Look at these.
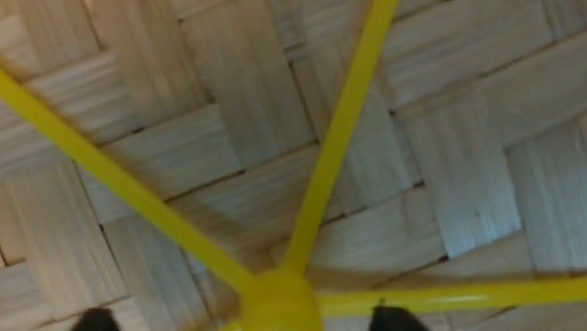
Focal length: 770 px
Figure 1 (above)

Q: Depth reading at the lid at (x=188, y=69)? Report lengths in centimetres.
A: 13.4 cm
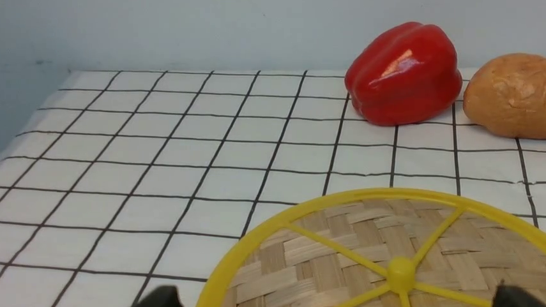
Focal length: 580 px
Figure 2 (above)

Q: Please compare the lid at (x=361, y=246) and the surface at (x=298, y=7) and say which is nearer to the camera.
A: the lid at (x=361, y=246)
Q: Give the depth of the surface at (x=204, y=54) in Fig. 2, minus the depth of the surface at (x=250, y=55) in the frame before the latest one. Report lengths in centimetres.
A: 44.8 cm
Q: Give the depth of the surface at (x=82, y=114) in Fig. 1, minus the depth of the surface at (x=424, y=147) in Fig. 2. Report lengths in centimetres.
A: -29.9 cm
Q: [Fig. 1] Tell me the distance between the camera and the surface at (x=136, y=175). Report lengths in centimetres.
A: 13.6 cm
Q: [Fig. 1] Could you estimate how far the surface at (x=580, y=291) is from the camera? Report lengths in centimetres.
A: 14.9 cm
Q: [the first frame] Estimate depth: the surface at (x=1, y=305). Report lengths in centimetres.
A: 14.6 cm
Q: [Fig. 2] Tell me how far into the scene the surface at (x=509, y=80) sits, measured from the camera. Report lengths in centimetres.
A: 40.9 cm
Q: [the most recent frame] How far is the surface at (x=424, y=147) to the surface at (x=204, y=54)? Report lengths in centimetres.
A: 25.2 cm
